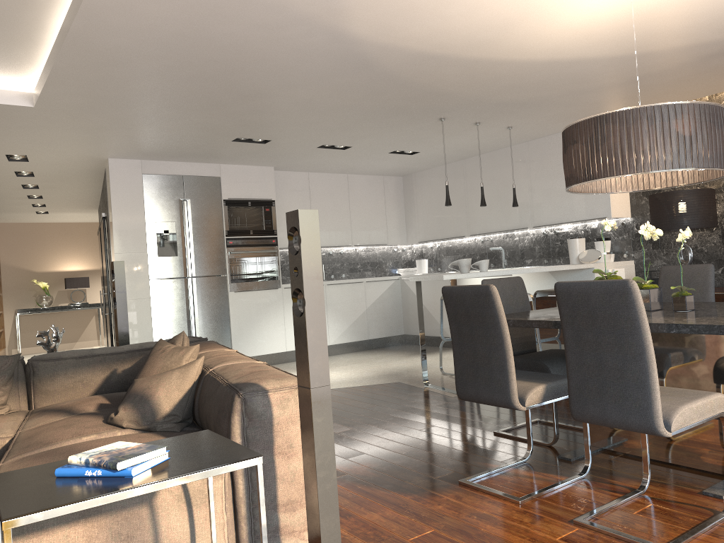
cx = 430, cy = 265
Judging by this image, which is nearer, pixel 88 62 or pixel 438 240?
pixel 88 62

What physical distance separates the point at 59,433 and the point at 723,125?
3.32 meters

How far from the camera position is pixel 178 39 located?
366cm

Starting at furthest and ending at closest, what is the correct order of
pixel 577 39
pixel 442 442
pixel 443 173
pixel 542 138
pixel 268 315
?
pixel 443 173
pixel 268 315
pixel 542 138
pixel 577 39
pixel 442 442

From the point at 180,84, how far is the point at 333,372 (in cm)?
352

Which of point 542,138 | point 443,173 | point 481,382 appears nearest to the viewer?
point 481,382

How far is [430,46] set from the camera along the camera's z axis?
4.05 metres

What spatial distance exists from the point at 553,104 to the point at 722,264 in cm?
225

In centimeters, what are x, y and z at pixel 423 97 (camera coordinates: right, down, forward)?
(-5, -141, 522)

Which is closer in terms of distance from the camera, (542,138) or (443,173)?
(542,138)

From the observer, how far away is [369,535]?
2493mm

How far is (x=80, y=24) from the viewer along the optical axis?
336 centimetres

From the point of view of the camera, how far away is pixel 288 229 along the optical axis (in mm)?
2074

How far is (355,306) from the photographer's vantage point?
8.52 m

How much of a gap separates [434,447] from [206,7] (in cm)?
273

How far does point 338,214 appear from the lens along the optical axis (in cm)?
873

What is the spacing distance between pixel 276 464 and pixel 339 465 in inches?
48.2

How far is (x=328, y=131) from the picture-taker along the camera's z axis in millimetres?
6218

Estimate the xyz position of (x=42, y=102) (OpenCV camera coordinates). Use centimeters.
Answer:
(-290, -122, 466)

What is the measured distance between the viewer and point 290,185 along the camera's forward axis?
27.2ft

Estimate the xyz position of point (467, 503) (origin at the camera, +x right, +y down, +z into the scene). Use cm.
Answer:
(16, 106, 277)

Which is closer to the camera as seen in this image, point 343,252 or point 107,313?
point 107,313

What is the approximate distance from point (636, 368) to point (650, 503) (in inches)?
30.7
